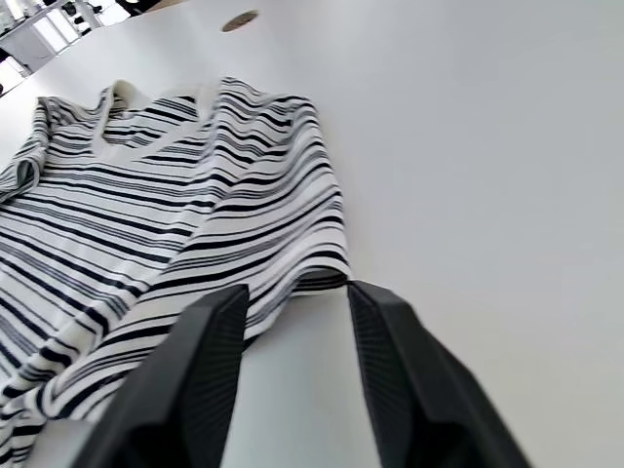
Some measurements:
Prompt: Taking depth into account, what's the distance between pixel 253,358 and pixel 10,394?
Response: 9.4cm

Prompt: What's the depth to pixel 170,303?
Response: 12.2cm

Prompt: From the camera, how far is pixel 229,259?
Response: 13.1cm

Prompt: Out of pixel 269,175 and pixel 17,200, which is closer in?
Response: pixel 269,175

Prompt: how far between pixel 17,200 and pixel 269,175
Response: 24.2cm

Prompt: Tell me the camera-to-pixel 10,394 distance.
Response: 11.0cm

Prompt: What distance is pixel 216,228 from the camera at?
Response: 14.2cm

